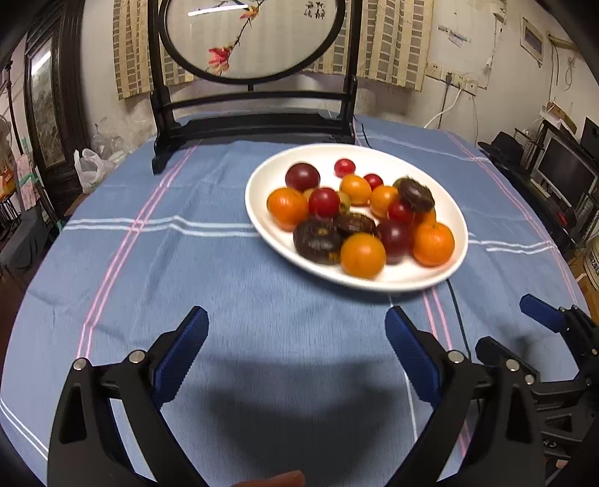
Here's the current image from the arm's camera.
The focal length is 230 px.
the surface at <319, 420> ↔ the surface at <377, 135> distance	21.1 inches
closest between the surface at <319, 420> and the surface at <111, 187>	the surface at <319, 420>
the surface at <455, 154> camera range	17.8 inches
estimated 3D distance, the surface at <455, 154> to the surface at <361, 285>	21.1 inches
